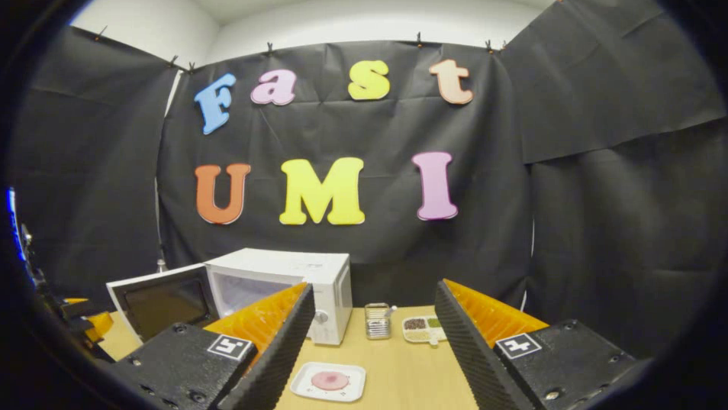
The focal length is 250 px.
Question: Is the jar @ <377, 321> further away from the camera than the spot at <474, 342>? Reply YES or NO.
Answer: YES

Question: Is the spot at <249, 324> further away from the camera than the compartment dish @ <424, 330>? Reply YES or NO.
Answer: NO

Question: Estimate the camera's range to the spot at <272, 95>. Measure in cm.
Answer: 97 cm

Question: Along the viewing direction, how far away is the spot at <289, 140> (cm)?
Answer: 98 cm

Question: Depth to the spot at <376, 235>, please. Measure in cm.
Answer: 95 cm

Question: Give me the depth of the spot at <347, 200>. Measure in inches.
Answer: 38 in

